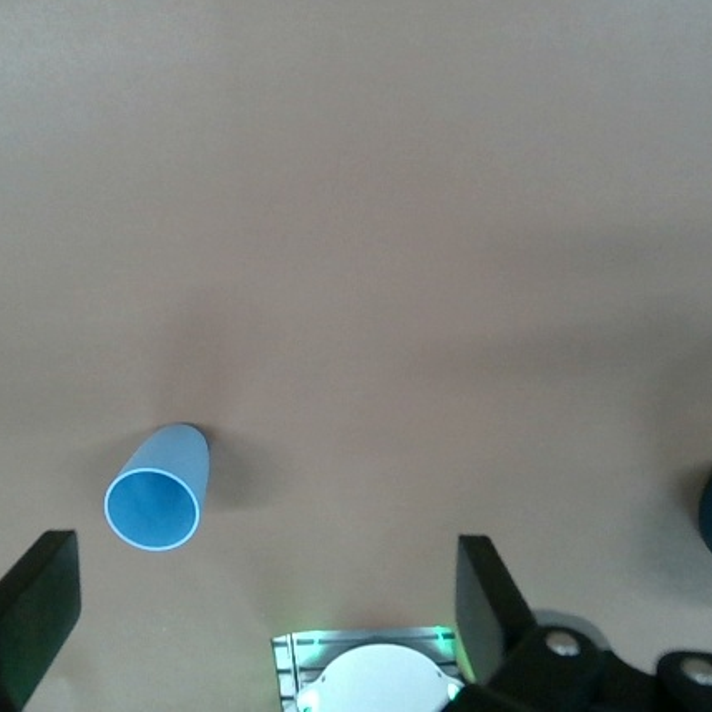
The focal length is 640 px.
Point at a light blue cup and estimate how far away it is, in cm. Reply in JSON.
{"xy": [155, 497], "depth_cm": 57.7}
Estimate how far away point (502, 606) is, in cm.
11.7
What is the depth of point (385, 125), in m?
0.521
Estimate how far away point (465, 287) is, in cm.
56.1
